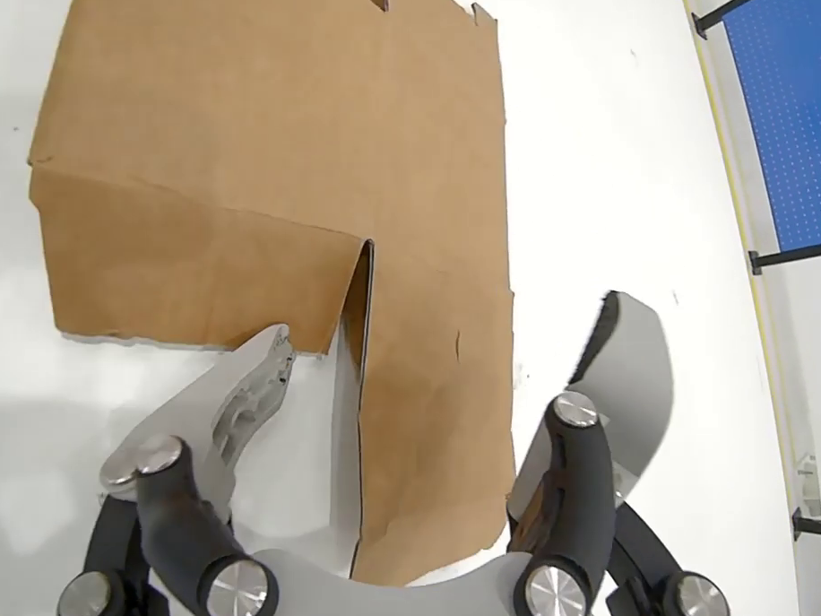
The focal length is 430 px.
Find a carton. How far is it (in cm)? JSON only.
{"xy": [270, 109], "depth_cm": 13.0}
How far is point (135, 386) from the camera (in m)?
0.111
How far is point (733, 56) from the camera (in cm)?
245.6
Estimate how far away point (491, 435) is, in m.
0.174
